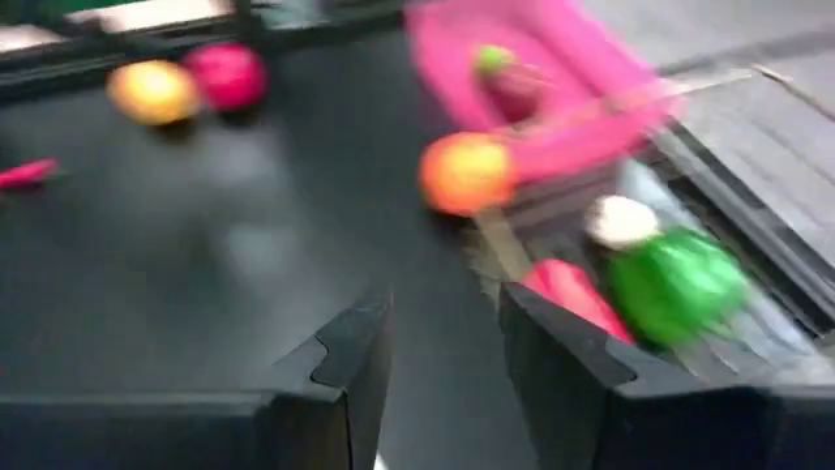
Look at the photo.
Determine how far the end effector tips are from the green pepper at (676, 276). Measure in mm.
246

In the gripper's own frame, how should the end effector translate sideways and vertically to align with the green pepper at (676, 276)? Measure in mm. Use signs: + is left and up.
(-167, -74)

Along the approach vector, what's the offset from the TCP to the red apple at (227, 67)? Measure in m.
0.38

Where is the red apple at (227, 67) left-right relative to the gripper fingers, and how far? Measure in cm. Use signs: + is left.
+21

